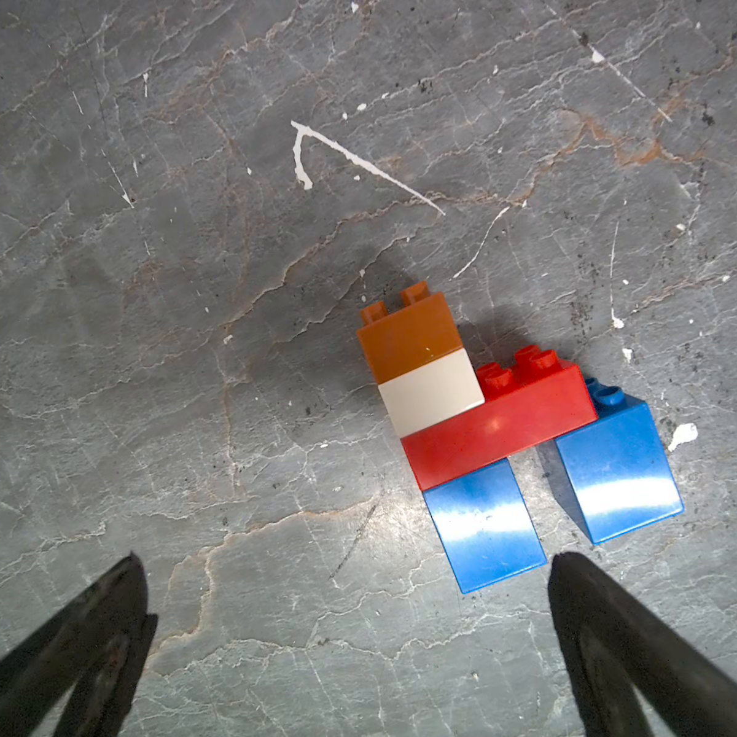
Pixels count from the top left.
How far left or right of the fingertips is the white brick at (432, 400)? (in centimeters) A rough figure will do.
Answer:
It comes to 3cm to the right.
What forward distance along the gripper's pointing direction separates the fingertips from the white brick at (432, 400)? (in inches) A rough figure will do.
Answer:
Estimated 2in.
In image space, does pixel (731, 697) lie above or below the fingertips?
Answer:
In the image, pixel (731, 697) is below the fingertips.
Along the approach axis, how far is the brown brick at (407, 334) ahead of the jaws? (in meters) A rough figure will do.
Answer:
0.06m more.
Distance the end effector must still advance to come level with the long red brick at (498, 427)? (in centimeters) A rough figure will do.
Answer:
Around 5cm forward.
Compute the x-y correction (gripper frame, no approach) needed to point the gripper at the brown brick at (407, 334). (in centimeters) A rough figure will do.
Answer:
Move 2cm to the right and 3cm up.
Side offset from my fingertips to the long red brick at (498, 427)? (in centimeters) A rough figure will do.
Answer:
Best guess: 5cm to the right.
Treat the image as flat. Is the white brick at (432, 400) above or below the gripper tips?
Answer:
In the image, the white brick at (432, 400) is above the gripper tips.
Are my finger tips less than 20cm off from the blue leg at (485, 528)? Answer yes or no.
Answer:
Yes.
